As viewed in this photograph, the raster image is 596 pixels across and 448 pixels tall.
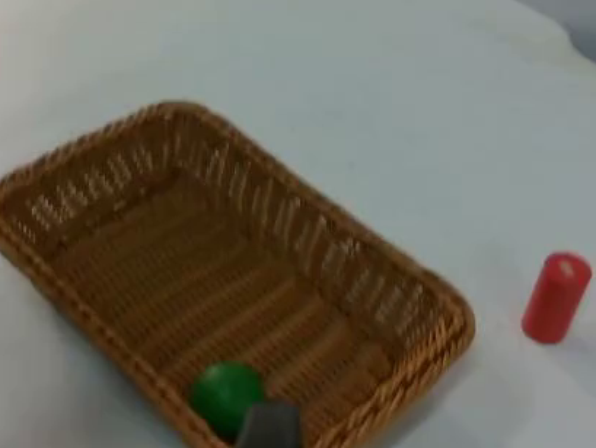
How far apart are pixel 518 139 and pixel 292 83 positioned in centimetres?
19.9

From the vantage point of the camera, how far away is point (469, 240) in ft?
2.170

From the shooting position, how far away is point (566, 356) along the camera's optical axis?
0.589m

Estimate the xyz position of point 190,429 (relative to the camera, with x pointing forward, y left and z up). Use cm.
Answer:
(45.3, 5.5, -10.5)

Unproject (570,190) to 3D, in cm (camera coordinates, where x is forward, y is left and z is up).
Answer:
(71.1, -21.2, 2.6)

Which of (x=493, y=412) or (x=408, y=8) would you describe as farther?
(x=408, y=8)

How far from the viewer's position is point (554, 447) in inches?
21.15

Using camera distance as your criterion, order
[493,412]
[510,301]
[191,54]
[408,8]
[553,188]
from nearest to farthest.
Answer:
1. [493,412]
2. [510,301]
3. [553,188]
4. [191,54]
5. [408,8]

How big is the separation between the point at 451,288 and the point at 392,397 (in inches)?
3.70

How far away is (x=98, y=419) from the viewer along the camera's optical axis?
526 mm

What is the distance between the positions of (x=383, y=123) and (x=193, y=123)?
18.7cm

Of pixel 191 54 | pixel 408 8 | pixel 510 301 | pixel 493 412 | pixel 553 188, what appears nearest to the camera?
pixel 493 412

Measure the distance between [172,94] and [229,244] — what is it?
19.7 cm

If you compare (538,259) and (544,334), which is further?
(538,259)

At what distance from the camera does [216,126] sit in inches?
25.06

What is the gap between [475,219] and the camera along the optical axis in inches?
26.68

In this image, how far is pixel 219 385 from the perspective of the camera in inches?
19.12

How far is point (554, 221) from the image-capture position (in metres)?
0.683

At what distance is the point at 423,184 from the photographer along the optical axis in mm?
703

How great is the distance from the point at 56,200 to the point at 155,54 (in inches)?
9.82

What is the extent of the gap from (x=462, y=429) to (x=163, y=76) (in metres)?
0.414

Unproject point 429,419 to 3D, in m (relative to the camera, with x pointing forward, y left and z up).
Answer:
(0.544, -0.079, -0.118)

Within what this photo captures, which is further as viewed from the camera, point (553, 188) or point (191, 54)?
point (191, 54)
